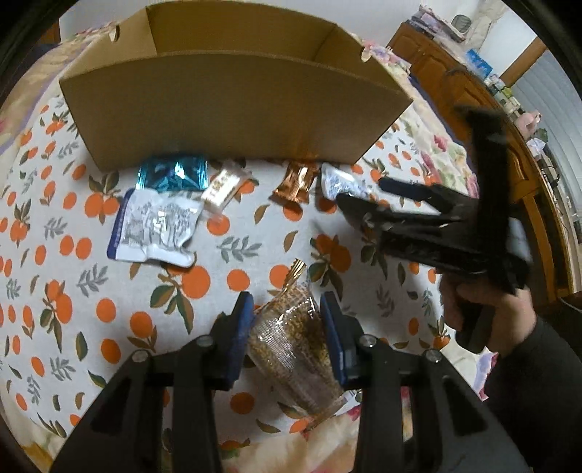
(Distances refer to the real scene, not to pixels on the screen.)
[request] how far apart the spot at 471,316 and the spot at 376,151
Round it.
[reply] Roughly 27 cm in a straight line.
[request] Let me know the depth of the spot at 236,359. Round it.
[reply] 8 cm or so.
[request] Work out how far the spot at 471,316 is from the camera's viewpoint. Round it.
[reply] Around 15 cm.
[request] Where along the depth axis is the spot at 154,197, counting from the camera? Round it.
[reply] 17 cm, roughly.
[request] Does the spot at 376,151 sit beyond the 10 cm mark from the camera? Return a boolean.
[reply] true
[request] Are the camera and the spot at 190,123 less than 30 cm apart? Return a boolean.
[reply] true
